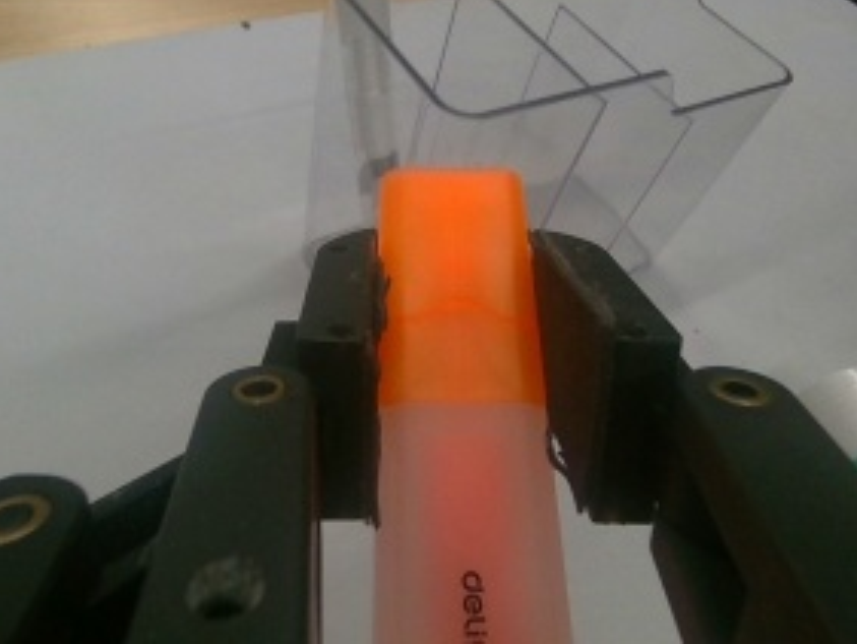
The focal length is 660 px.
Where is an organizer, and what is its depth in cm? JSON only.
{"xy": [556, 68], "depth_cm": 17.0}
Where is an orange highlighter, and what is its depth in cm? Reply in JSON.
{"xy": [471, 581], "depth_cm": 7.0}
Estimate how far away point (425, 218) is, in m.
0.092
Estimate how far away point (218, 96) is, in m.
0.279
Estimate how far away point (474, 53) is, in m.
0.186
